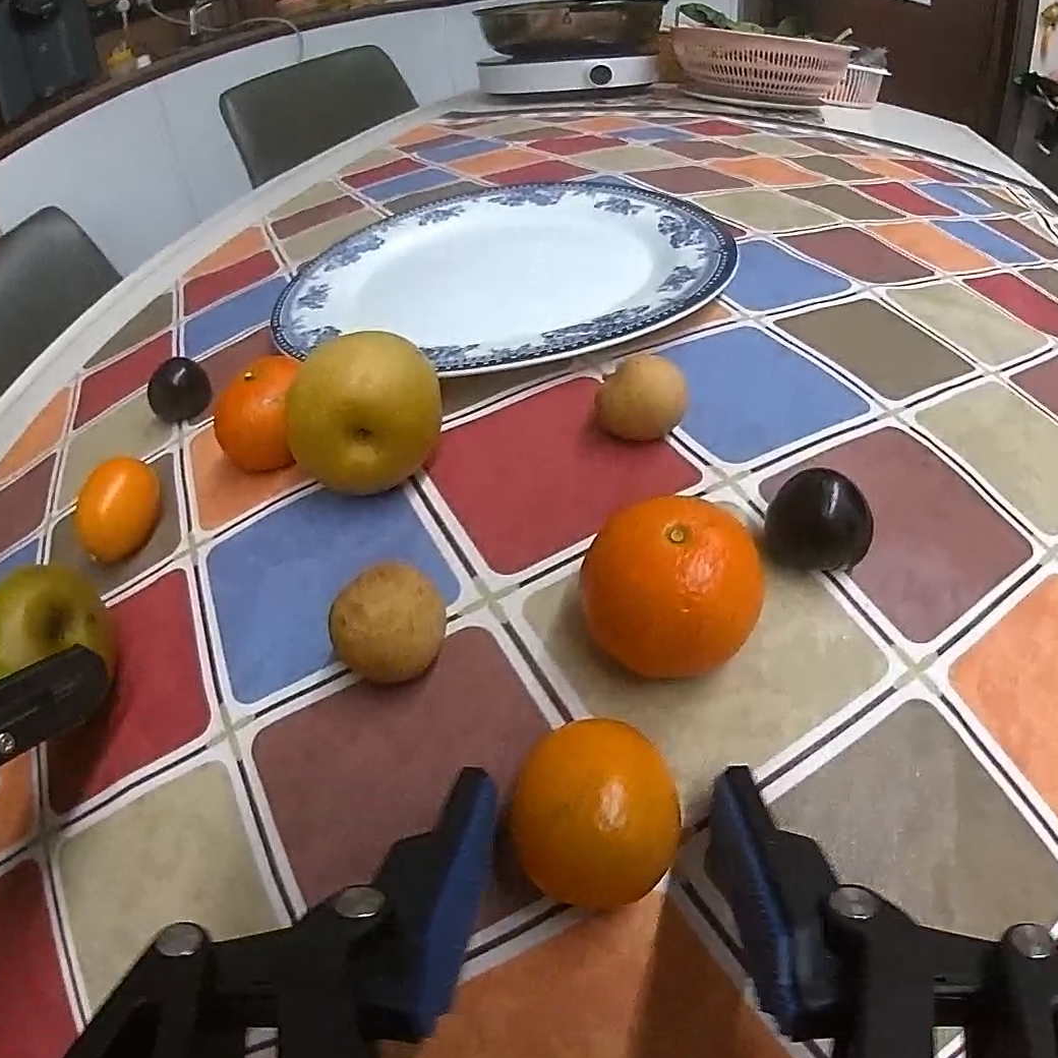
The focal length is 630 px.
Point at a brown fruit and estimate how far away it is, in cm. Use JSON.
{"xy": [388, 619], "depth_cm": 12.8}
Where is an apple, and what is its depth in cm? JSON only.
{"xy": [365, 399], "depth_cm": 14.9}
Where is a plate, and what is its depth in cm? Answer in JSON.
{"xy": [540, 270], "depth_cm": 25.8}
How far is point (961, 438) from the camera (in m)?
0.190
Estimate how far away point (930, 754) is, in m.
0.128
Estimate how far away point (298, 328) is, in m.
0.228
